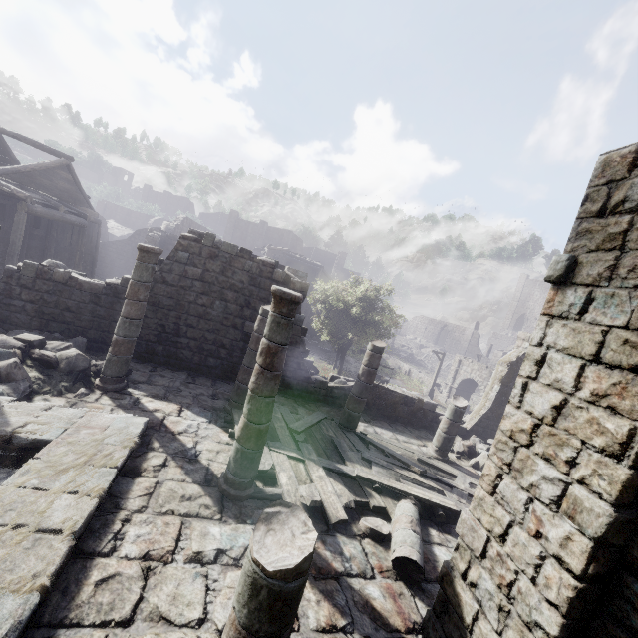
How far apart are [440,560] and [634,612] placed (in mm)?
4179

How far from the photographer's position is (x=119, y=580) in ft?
12.9

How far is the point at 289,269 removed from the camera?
59.3 feet

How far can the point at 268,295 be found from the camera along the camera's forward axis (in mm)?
11734

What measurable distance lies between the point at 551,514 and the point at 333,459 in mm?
5857

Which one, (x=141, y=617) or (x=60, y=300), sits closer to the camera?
(x=141, y=617)

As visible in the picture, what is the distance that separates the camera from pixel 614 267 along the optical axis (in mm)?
3014

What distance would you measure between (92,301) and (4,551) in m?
8.60

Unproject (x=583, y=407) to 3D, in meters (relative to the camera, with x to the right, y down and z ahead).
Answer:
(2.46, 0.82, 2.97)

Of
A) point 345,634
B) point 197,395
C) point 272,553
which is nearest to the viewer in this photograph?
point 272,553

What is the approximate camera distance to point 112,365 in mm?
8398

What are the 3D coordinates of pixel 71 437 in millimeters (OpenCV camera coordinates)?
(-4471, 2132, 5758)

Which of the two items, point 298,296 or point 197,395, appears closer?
point 298,296

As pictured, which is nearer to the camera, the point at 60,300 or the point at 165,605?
the point at 165,605

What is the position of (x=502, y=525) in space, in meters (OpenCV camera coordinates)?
(1.98, 2.23, 3.44)

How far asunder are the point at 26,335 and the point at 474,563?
10.9 m

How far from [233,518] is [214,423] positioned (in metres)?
3.34

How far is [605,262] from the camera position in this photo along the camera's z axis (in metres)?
3.10

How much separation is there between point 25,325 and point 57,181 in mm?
14900

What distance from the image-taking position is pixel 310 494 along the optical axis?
612 centimetres

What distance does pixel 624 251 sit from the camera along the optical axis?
297cm

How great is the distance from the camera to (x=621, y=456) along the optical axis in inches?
103

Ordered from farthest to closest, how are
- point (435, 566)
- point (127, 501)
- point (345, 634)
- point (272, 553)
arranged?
point (435, 566)
point (127, 501)
point (345, 634)
point (272, 553)
